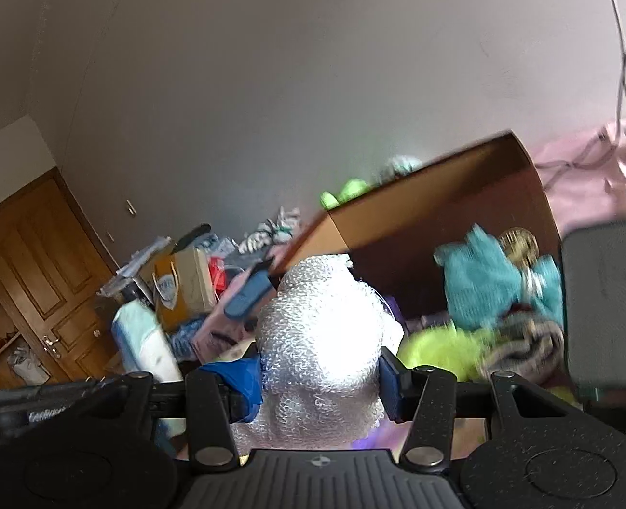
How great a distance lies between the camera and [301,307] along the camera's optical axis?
0.414 feet

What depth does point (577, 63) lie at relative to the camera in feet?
1.489

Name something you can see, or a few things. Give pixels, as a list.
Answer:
- white mesh sponge (322, 335)

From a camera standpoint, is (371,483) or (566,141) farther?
(566,141)

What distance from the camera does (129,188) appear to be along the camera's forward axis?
1.597m

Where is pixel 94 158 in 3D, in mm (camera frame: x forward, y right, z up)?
(1674, -1213, 534)

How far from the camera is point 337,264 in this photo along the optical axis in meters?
0.144

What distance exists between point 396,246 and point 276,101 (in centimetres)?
70.4

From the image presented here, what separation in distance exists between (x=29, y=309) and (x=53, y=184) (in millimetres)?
948

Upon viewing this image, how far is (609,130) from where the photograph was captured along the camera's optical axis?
44.0 centimetres

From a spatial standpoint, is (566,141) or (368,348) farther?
(566,141)

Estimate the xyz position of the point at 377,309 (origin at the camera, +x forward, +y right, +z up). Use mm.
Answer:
(132, 24, -21)

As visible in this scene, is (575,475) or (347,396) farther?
(347,396)

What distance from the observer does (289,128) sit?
91.0 centimetres

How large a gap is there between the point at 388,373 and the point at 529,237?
24.3 centimetres

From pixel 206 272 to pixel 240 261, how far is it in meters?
0.115

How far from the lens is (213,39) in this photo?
0.856m

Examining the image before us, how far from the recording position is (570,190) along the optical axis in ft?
1.279
